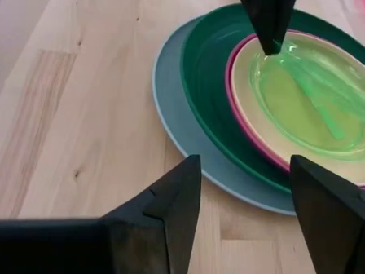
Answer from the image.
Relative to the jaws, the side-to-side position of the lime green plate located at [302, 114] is seven centimetres right.
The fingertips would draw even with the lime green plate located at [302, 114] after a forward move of fifteen centimetres.
